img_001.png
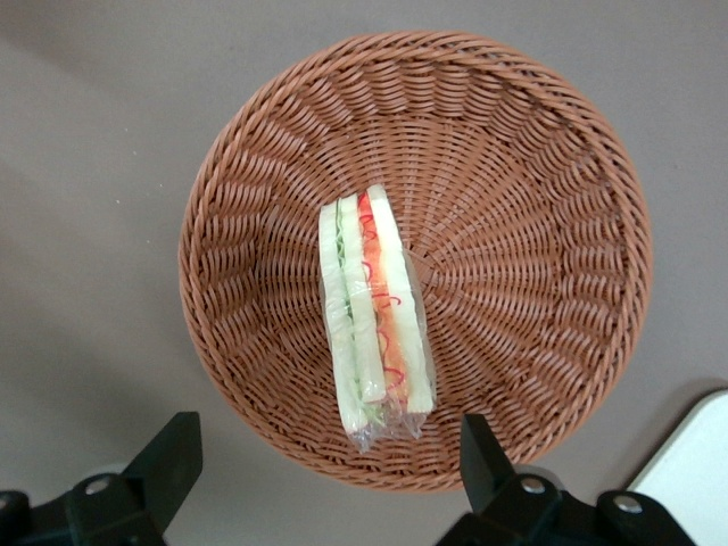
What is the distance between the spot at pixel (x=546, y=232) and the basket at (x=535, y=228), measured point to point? 9mm or so.
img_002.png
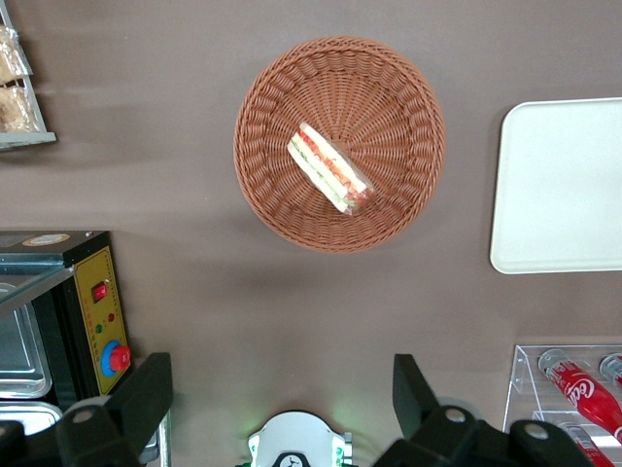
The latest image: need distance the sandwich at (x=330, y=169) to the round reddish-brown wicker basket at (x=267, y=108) 139mm or so.
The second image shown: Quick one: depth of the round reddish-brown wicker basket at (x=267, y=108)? Somewhere near 539mm.
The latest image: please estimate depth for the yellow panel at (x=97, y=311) I'd say 579mm.
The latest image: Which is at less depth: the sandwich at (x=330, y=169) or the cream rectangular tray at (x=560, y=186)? The closer one is the sandwich.
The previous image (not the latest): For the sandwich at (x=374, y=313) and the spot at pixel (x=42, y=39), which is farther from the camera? the spot at pixel (x=42, y=39)
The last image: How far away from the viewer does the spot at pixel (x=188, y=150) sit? It's roughly 582mm from the lens.
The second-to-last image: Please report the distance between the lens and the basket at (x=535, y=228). Estimated at 305mm.
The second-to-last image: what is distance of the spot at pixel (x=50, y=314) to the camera That's 346mm.
